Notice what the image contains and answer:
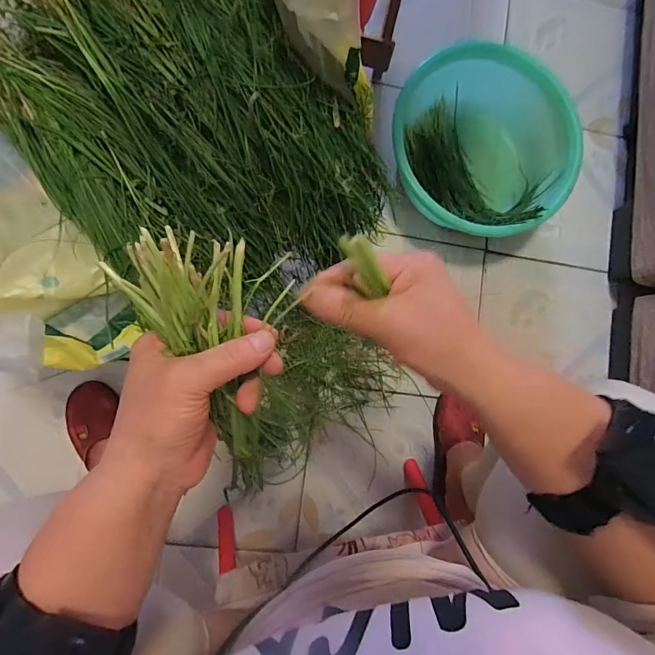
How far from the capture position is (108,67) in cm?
37.0

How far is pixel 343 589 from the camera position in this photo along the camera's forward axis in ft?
1.015

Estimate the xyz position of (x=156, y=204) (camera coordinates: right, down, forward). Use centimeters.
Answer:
(-18.4, -13.2, 41.4)

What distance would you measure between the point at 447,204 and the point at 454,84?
0.728 feet

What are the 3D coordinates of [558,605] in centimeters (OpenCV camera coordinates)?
(13.0, 15.6, 21.7)

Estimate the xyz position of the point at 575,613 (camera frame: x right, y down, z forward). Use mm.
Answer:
(136, 157, 212)

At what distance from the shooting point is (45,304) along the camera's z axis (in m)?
0.390

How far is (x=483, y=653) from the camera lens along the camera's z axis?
0.620 ft

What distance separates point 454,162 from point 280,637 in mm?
773

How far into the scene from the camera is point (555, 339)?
2.474 feet

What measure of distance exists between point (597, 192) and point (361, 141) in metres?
0.617

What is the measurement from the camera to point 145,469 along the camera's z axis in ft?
0.657

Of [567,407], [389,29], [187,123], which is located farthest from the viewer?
[389,29]

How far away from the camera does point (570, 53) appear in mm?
801

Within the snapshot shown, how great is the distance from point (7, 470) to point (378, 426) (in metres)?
0.627

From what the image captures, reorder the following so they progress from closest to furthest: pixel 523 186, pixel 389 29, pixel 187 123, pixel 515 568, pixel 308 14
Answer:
pixel 515 568 → pixel 308 14 → pixel 187 123 → pixel 389 29 → pixel 523 186

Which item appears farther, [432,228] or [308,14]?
[432,228]

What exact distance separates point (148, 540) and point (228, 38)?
0.427 meters

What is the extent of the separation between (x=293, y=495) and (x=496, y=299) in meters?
0.531

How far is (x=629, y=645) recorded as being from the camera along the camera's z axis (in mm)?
191

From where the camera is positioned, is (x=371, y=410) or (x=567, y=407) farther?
(x=371, y=410)

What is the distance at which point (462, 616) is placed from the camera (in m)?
0.214

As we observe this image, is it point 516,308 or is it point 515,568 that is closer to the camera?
point 515,568
